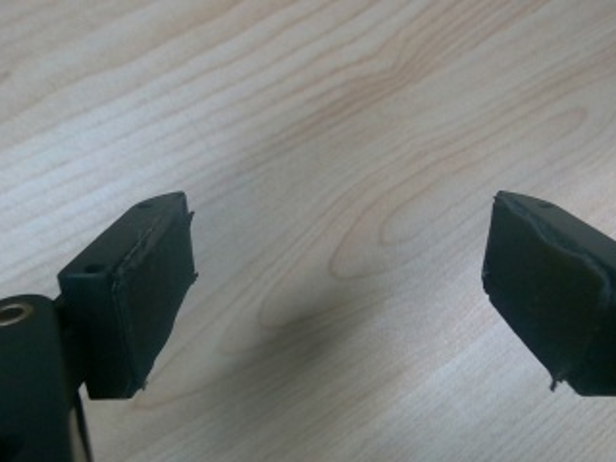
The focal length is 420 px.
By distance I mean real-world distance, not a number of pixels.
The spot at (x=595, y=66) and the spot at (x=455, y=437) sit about 162 millimeters from each other.
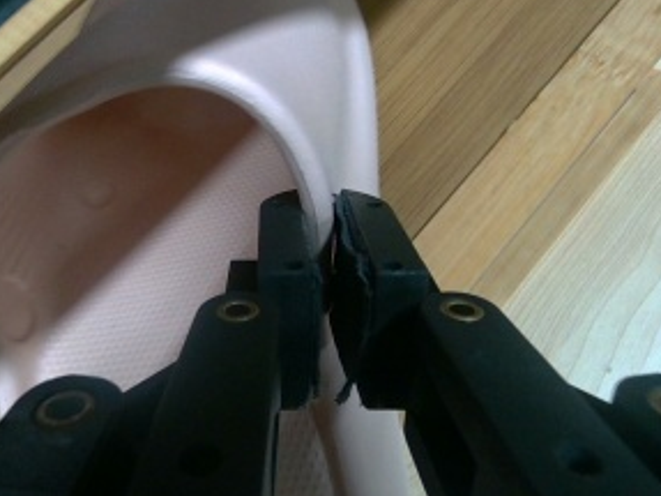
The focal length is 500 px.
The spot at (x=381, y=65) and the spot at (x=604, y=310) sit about 225 millimeters from each other.
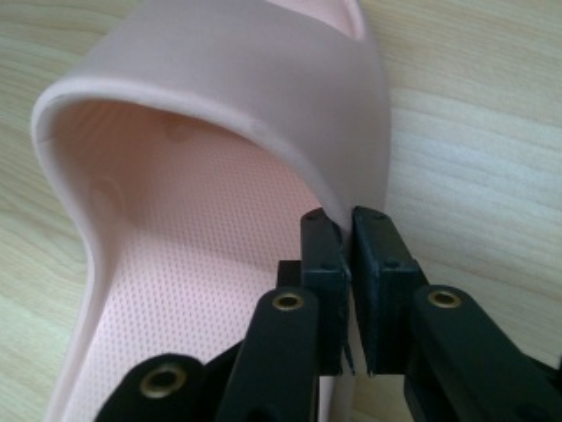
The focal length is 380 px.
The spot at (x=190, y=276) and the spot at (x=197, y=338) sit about 26 millimeters from each other.
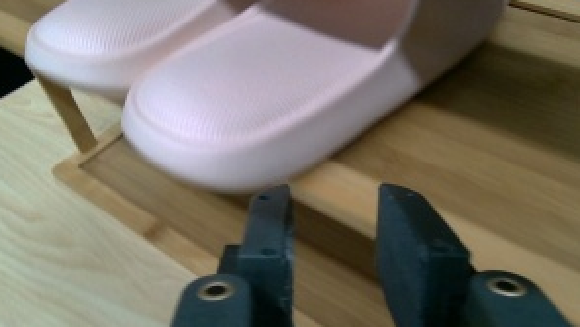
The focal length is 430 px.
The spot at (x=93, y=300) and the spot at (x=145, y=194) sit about 112 millimeters from each other.
